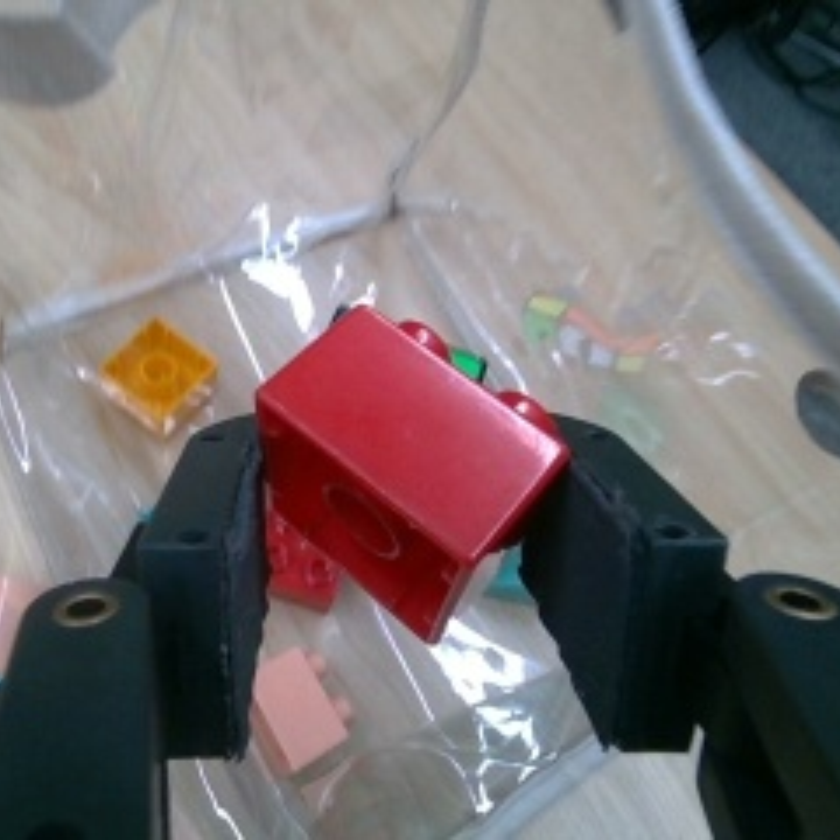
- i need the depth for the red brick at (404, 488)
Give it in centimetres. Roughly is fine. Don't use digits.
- nine centimetres
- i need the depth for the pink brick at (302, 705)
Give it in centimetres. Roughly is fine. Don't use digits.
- twenty-three centimetres
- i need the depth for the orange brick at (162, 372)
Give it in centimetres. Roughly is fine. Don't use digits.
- twenty-eight centimetres
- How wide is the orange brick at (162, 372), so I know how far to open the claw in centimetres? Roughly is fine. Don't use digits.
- three centimetres
